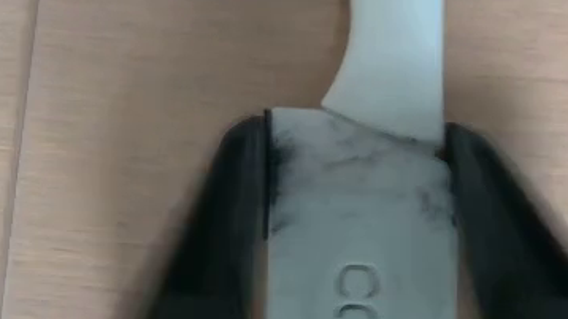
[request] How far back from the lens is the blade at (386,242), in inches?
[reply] 4.8 inches
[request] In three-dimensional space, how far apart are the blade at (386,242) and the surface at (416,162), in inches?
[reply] 0.9 inches
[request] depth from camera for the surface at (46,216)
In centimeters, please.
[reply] 14.8 centimeters
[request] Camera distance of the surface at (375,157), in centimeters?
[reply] 12.9 centimeters
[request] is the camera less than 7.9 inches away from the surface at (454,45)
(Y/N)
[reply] Y
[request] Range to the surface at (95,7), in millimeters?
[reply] 156 millimeters
